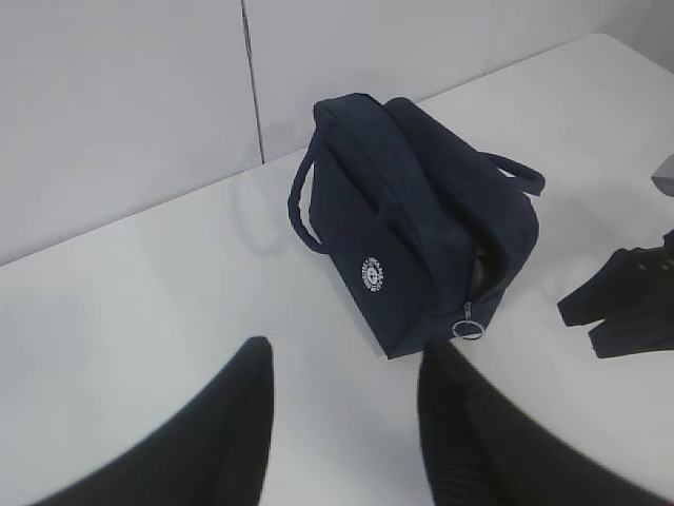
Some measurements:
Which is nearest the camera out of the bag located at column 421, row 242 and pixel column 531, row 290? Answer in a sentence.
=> Of the bag located at column 421, row 242 and pixel column 531, row 290, nearest the camera position is the bag located at column 421, row 242.
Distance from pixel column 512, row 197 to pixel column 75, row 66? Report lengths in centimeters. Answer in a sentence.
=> The real-world distance between pixel column 75, row 66 and pixel column 512, row 197 is approximately 38.9 centimeters.
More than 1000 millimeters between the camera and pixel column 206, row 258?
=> no
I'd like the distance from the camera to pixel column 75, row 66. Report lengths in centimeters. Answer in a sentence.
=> Pixel column 75, row 66 appears at a camera distance of 45.6 centimeters.
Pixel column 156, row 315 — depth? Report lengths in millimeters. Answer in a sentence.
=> The distance between the lens and pixel column 156, row 315 is 552 millimeters.
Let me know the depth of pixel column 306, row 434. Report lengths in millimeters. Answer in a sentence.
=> Pixel column 306, row 434 is at a depth of 481 millimeters.
